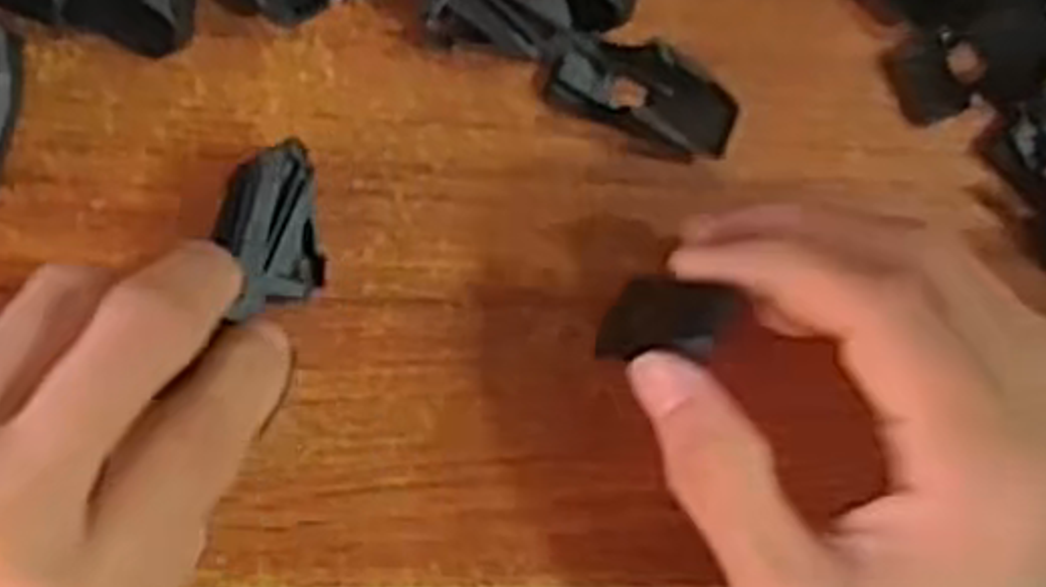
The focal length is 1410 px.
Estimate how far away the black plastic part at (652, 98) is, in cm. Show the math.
Opposite edges: (551, 48), (734, 132)
Actual size ≈ 4.4 cm
Apparent size = √((734 - 551)² + (132 - 48)²) = 201 px
Distance = focal length · actual size / apparent size = 1410 · 4.4 / 201 = 30.9 cm
